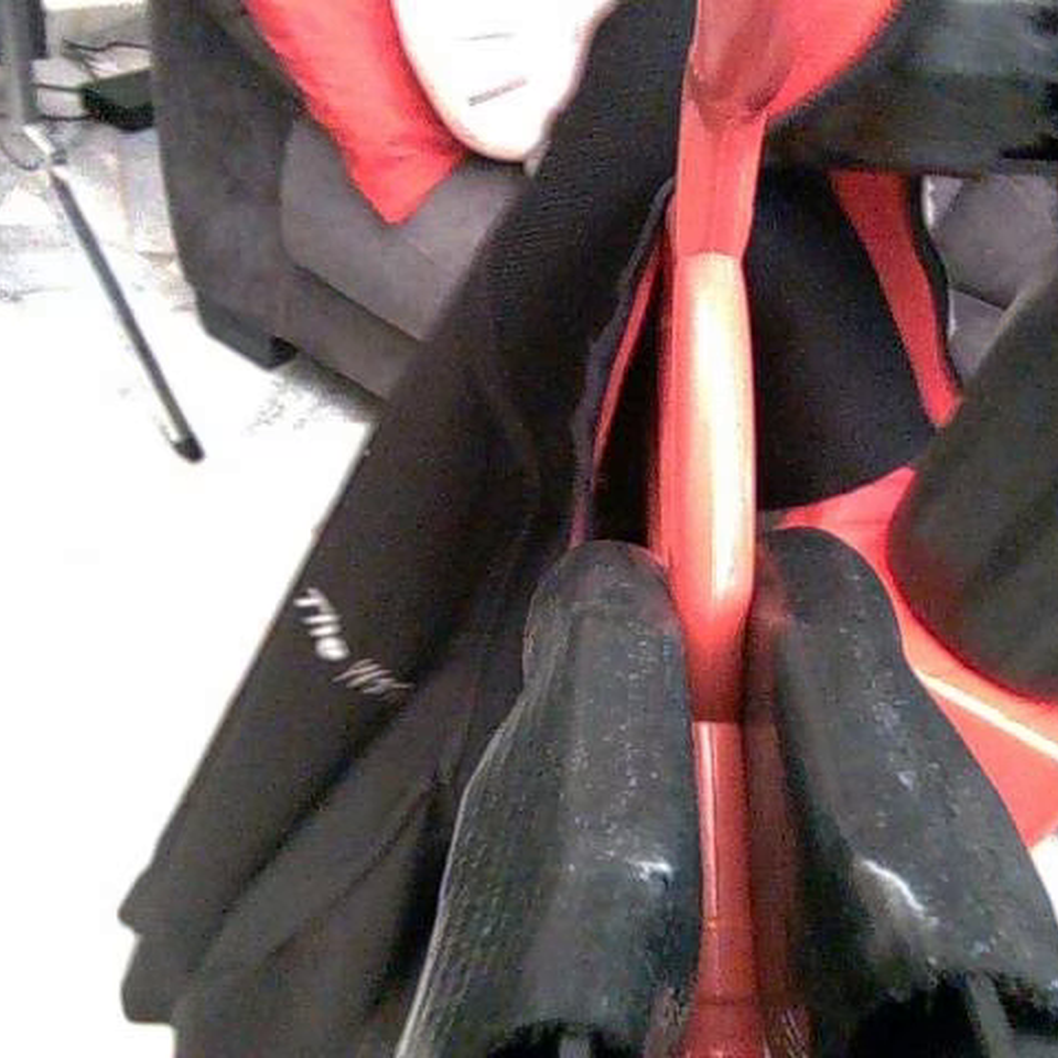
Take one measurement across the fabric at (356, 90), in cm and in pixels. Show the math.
Actual span ≈ 10.4 cm
Edge pixels: (315, 117), (405, 61)
Apparent span = √((405 - 315)² + (117 - 61)²) = 106 px
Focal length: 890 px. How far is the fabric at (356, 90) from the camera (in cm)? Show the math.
Depth = focal length · actual span / apparent span = 890 · 10.4 / 106 = 87.3 cm
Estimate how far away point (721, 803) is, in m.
0.08
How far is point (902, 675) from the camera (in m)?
0.07
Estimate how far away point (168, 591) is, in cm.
92.6
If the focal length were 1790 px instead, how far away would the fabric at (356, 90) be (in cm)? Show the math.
Depth = focal length · actual span / apparent span = 1790 · 10.4 / 106 = 175.6 cm
